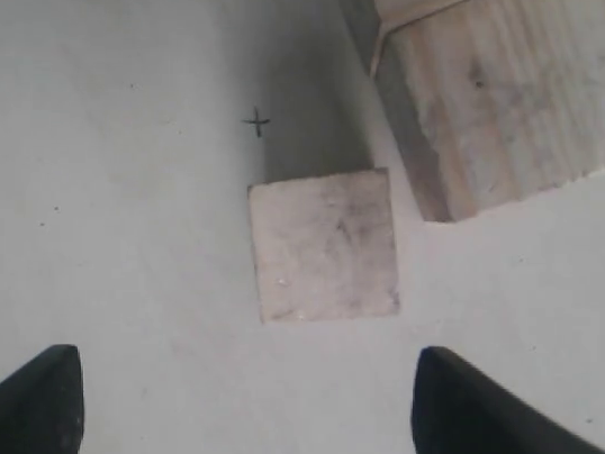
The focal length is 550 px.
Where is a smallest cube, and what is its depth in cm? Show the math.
Pixel: (324, 243)
Opposite edges: (317, 177), (331, 319)
Apparent size = √((331 − 317)² + (319 − 177)²) = 143 px
Actual size ≈ 3.9 cm
Depth = focal length × actual size ÷ apparent size = 550 × 3.9 ÷ 143 = 15.0 cm
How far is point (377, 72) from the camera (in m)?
0.170
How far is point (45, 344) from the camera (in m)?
0.210
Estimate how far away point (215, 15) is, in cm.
19.6
